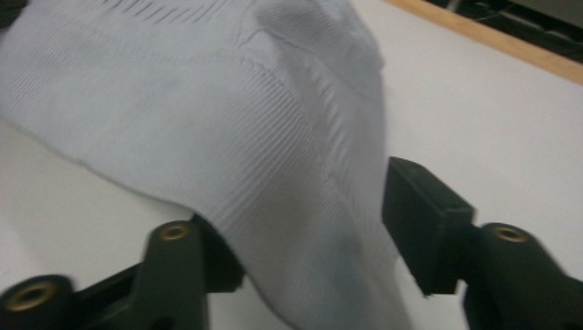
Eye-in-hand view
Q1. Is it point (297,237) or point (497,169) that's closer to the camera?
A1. point (297,237)

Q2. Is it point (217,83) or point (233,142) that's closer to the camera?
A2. point (233,142)

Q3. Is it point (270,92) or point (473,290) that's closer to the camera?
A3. point (473,290)

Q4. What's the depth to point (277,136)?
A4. roughly 101 mm

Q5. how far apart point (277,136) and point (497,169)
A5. roughly 223 mm

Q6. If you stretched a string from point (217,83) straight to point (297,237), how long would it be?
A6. roughly 66 mm

